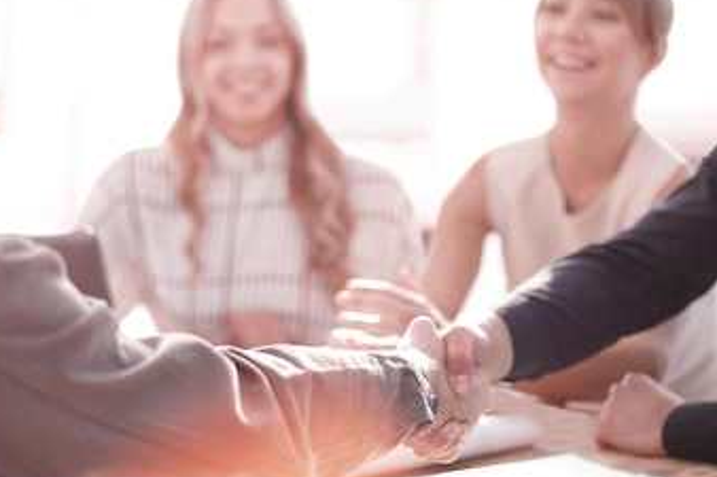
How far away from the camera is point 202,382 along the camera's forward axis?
1041 millimetres

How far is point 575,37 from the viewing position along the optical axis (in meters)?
2.93

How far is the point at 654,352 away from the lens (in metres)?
2.70

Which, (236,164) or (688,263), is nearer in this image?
(688,263)

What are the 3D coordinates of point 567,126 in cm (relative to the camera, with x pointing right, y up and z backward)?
(44, 24, -298)

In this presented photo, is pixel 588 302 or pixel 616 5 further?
pixel 616 5

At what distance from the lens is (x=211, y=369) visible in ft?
3.45

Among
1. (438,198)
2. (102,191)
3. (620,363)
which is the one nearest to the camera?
(620,363)

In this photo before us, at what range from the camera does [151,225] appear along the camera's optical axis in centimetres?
313

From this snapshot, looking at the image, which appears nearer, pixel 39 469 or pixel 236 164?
pixel 39 469

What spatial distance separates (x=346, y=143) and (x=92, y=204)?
7.99 feet

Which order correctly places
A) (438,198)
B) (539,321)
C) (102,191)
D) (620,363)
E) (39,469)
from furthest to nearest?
(438,198) → (102,191) → (620,363) → (539,321) → (39,469)

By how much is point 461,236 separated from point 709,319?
54cm

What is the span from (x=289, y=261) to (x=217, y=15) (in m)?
0.57

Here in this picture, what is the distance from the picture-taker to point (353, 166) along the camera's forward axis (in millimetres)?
3198

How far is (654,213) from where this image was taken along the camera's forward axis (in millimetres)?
2250

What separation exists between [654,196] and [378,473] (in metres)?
1.32

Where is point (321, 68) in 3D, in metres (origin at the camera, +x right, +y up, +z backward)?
(-0.14, 0.66, -5.46)

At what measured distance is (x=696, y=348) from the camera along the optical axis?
2.80m

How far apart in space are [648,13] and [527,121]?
2.53 m

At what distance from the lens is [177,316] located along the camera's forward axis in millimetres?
3043

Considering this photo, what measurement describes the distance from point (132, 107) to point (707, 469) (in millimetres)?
3848

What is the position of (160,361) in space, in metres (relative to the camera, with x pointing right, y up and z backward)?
(-0.14, -0.09, -1.01)
